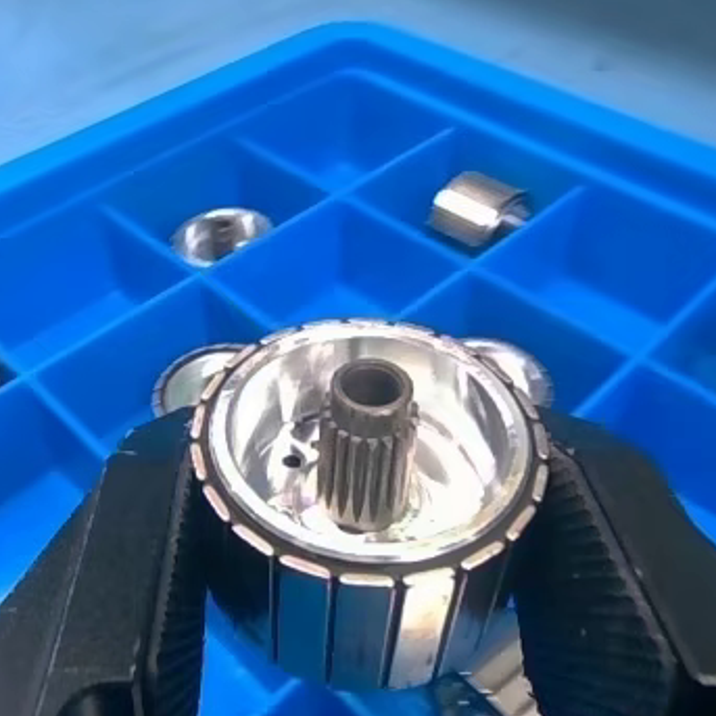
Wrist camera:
<question>Is the roller's width bigger than 0.63 inches? Reply YES or NO.</question>
<answer>YES</answer>
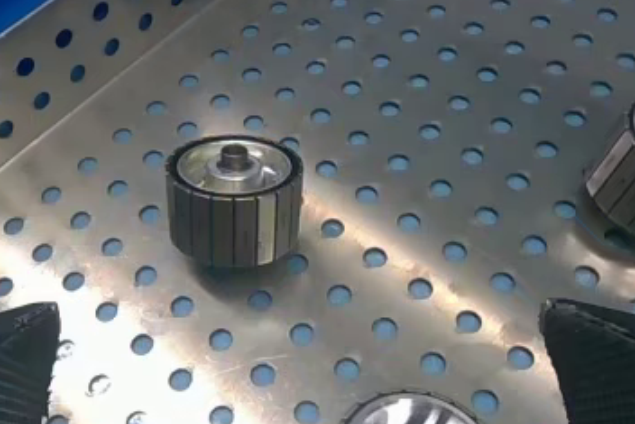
<question>Is the small shiny silver metal rollers's width bigger than 1 inch? Reply YES or NO.</question>
<answer>YES</answer>
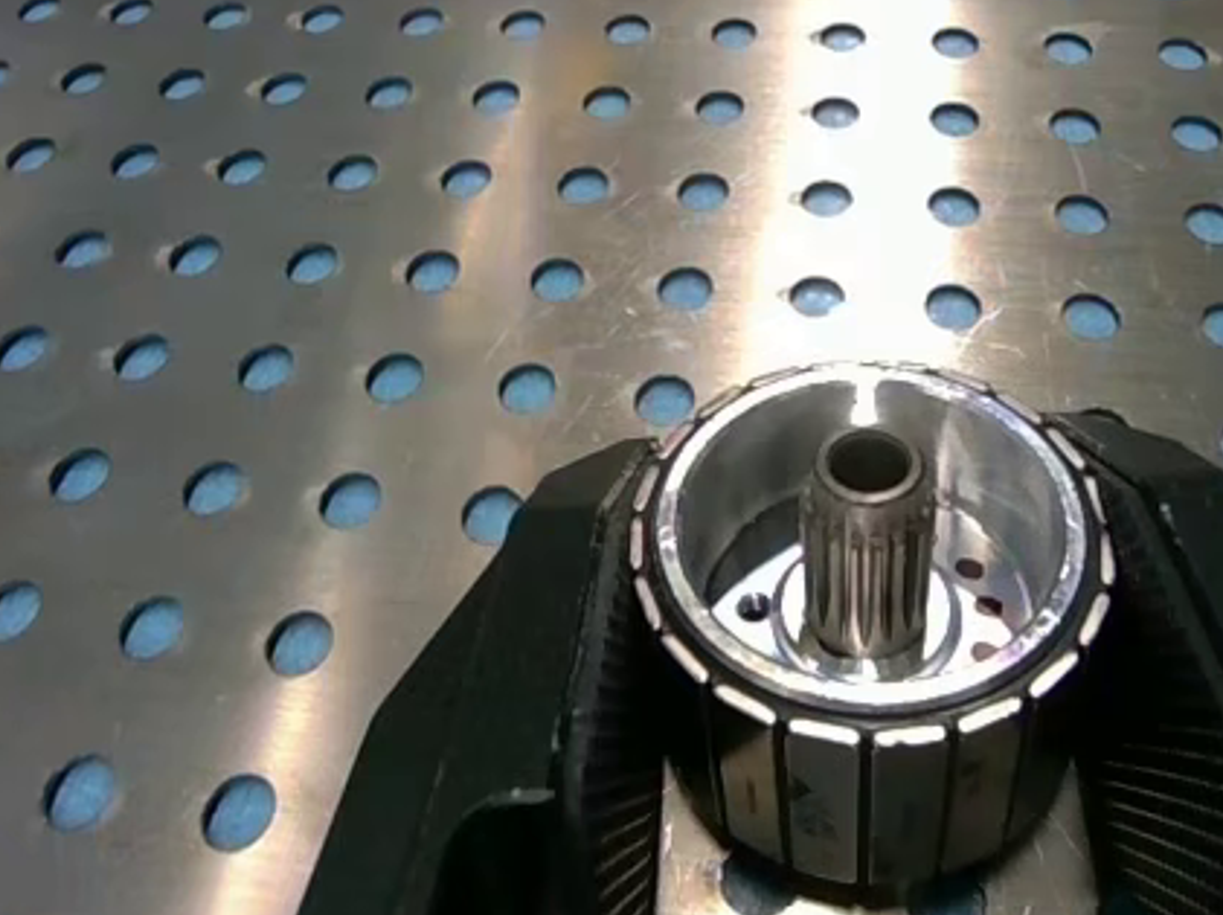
<question>Is the metal roller's width bigger than 3.2 inches? Reply YES or NO.</question>
<answer>NO</answer>
